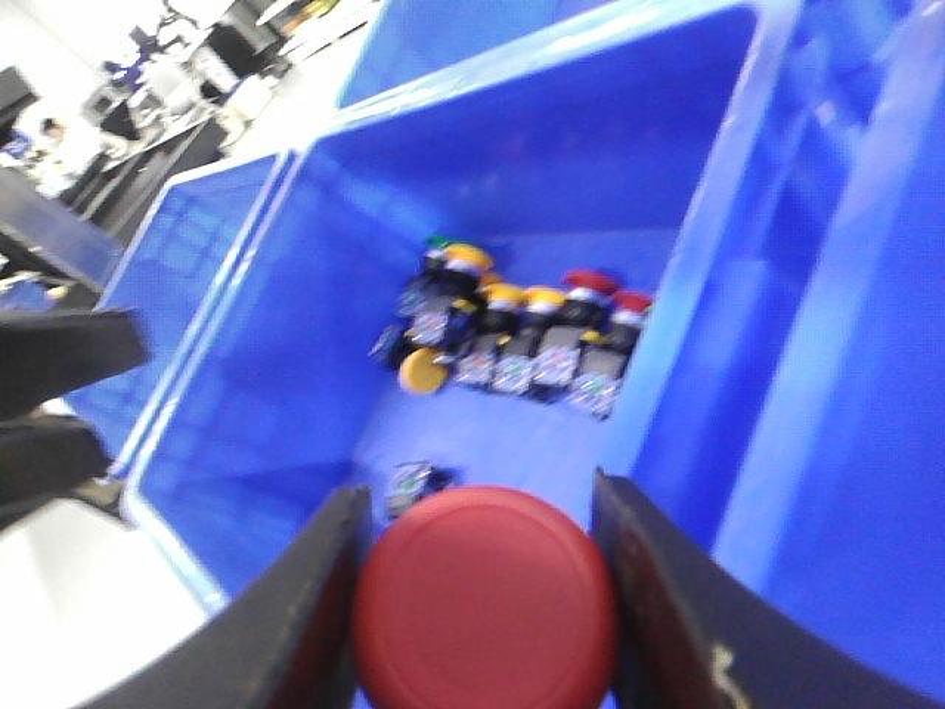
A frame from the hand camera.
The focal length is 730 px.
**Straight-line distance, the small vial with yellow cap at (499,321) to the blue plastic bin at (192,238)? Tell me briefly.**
Roughly 24.0 inches.

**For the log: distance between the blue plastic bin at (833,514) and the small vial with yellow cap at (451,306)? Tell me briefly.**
About 14.2 inches, straight-line.

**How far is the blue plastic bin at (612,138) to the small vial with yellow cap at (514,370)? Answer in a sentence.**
It's about 6.6 inches.

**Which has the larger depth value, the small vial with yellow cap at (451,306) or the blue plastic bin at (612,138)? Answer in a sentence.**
It would be the small vial with yellow cap.

